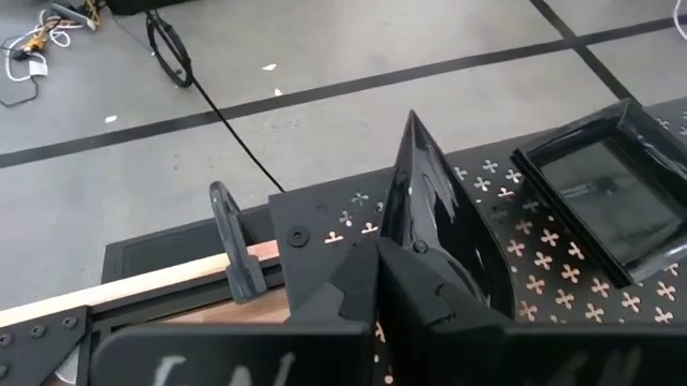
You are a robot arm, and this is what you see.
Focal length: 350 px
Q: Please tell me whether the spot at pixel (345,197) or the spot at pixel (313,89) is farther from the camera. Reply in plain English.
A: the spot at pixel (313,89)
Q: Of the spot at pixel (179,194) and the spot at pixel (135,49), which is a longer way from the camera? Reply in plain English.
A: The farther one is the spot at pixel (135,49).
Q: how far the spot at pixel (135,49) from the spot at pixel (338,24)
Reply in plain English.
A: Around 3.2ft, point to point.
Q: Camera-wise, the spot at pixel (336,142) or the spot at pixel (338,24), which is closer? Reply in plain English.
A: Pretty sure it's the spot at pixel (336,142).
Q: What's the camera depth reading for the spot at pixel (47,277)? Reply in plain English.
A: Maybe 3.7ft.
